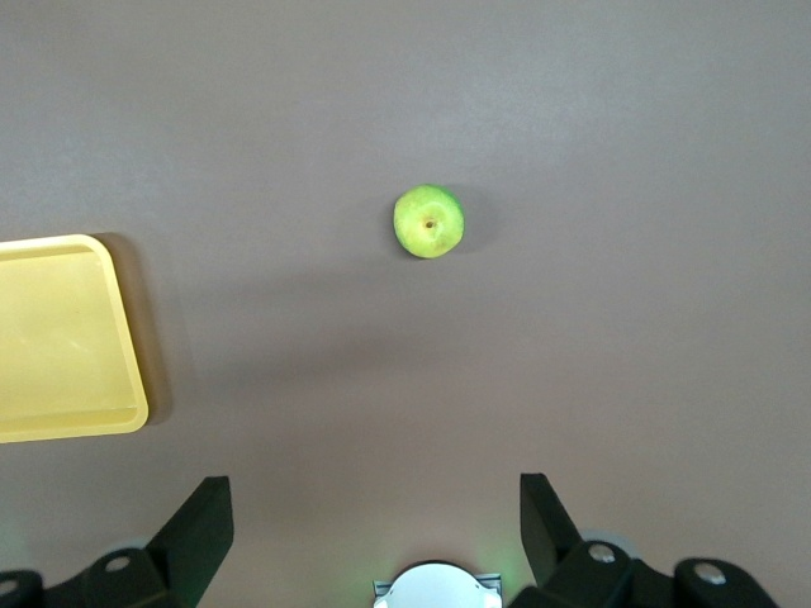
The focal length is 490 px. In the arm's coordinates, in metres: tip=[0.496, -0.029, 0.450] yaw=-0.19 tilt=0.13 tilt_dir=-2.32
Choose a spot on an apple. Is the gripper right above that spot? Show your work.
Apple: pixel (428, 215)
Where the gripper would land: (422, 270)
Gap right in the image ≈ 0.010 m
Gap up in the image ≈ 0.069 m
Image right, in the arm's axes = (cos(yaw), sin(yaw)) = (cos(-0.19), sin(-0.19)) = (0.982, -0.189)
Image up, in the arm's axes = (-sin(yaw), cos(yaw)) = (0.189, 0.982)
Move = gap right × image right + gap up × image up = 0.010 × (0.982, -0.189) + 0.069 × (0.189, 0.982) = (0.023, 0.066) m
Goal = tip + move = (0.496, -0.029) + (0.023, 0.066) = (0.519, 0.037) m
Length of the move = √(0.023² + 0.066²) = 0.070 m
Lined up (within 0.02 m)? 0.070 ≥ 0.02, so no
